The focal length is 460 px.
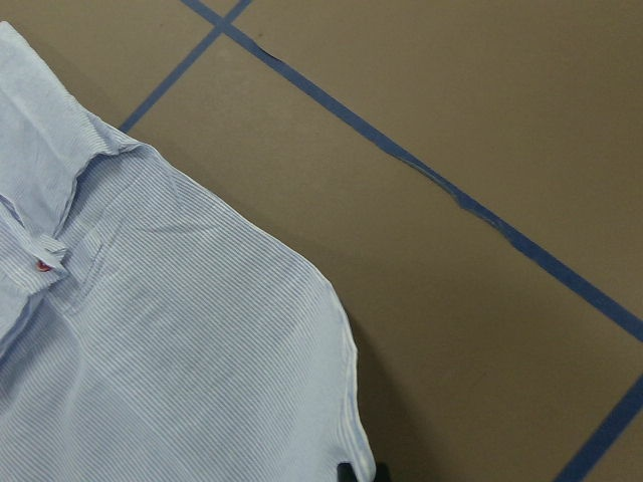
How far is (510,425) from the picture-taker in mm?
262

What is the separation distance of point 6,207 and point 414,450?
1.212 ft

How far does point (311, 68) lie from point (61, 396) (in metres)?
0.30

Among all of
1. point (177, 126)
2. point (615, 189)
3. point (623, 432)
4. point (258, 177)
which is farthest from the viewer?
point (177, 126)

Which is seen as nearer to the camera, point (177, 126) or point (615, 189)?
point (615, 189)

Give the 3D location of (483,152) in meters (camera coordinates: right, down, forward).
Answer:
(0.108, -0.059, 0.311)

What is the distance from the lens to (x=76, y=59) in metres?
0.43

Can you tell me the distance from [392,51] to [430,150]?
8.8 cm

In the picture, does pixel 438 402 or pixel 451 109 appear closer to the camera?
pixel 438 402

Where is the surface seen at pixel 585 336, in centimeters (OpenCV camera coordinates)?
(15.0, 5.6, 26.6)

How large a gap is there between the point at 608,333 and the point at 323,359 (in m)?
0.16

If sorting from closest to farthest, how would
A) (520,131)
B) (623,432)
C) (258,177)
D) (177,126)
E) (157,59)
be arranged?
(623,432) → (520,131) → (258,177) → (177,126) → (157,59)

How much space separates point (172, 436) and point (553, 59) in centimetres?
36.0

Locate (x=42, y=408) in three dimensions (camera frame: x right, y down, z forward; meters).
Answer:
(-0.197, 0.119, 0.325)

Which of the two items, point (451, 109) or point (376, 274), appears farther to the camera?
point (451, 109)

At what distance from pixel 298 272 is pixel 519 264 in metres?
0.14

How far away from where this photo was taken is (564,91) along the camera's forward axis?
0.31 m

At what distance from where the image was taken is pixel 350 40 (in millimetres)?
363

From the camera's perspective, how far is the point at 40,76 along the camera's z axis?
42.0 cm

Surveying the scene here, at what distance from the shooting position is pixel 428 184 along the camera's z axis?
0.31 metres

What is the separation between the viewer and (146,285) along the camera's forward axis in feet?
1.12

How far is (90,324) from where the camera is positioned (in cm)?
33.6

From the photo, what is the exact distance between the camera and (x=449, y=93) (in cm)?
33.0
